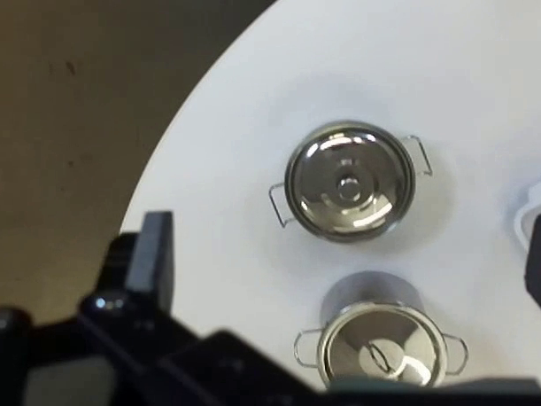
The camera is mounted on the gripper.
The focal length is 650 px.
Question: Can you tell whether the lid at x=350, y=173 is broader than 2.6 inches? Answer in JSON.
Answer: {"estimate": true}

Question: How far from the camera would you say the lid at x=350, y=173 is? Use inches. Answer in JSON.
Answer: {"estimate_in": 18.8}

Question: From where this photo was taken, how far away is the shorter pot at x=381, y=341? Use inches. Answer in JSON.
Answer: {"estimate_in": 18.9}

